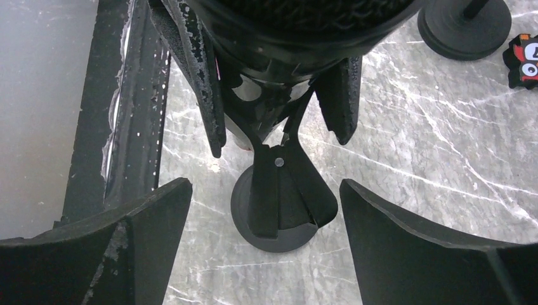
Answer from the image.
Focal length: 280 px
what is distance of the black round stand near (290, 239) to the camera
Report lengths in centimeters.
31.7
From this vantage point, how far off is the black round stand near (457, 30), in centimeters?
35.8
